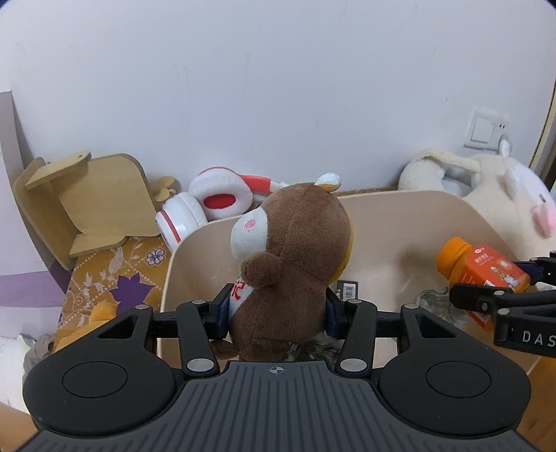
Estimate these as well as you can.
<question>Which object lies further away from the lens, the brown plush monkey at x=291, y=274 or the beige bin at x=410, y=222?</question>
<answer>The beige bin, by depth.</answer>
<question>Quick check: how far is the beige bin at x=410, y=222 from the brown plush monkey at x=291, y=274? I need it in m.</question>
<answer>0.200 metres or so.</answer>
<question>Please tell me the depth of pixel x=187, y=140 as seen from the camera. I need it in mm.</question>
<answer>Somewhere near 327 millimetres.</answer>
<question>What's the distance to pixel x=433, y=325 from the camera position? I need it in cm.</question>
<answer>It's roughly 7.6 centimetres from the lens.</answer>
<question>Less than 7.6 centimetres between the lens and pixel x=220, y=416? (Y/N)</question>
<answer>Y</answer>
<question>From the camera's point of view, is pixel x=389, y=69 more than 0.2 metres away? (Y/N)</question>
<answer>Y</answer>
